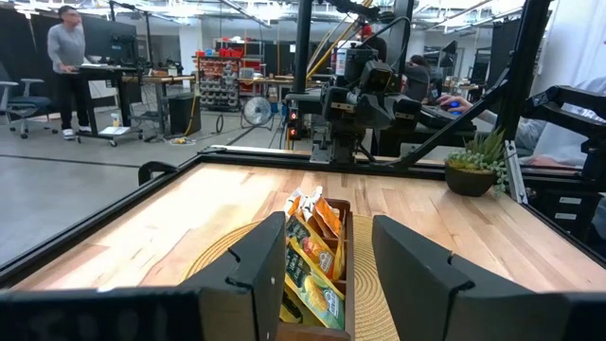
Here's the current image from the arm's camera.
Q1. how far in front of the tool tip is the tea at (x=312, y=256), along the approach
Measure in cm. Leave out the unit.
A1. 18.3

